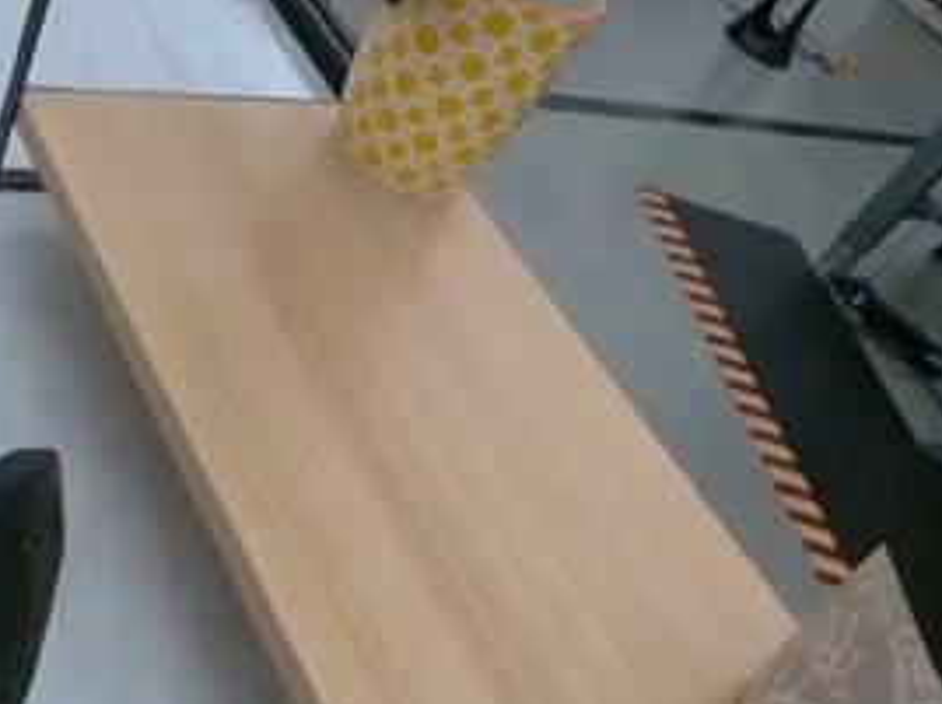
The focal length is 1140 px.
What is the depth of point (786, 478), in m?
2.040
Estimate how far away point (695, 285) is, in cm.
241.4
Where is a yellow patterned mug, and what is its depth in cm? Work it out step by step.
Position in the image: (467, 47)
Opposite edges: (379, 5), (531, 106)
Span in pixels = √((531 − 379)² + (106 − 5)²) = 182 px
Physical span ≈ 7.3 cm
Depth = focal length × physical span / span in pixels = 1140 × 7.3 / 182 = 45.7 cm
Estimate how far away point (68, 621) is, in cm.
33.4
